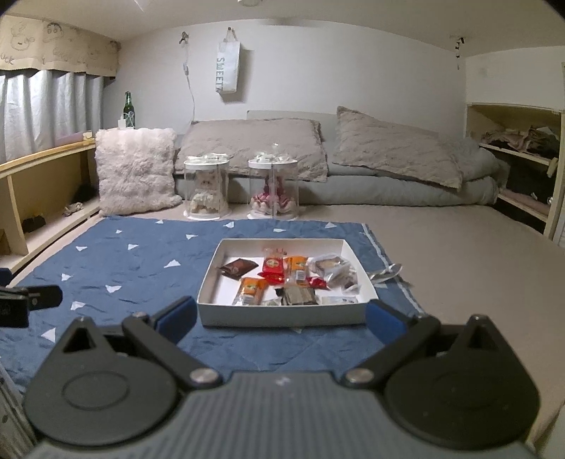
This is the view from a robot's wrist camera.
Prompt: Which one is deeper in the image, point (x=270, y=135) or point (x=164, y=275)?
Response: Point (x=270, y=135).

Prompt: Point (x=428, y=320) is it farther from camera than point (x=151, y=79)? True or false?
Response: False.

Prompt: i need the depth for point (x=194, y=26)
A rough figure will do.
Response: 1.09 m.

